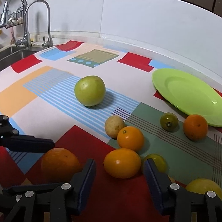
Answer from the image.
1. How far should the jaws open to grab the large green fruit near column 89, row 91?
About 5 cm
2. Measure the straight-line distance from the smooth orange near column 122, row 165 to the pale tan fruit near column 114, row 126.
About 5 cm
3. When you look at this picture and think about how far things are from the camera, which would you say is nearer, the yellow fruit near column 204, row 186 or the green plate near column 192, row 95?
The yellow fruit
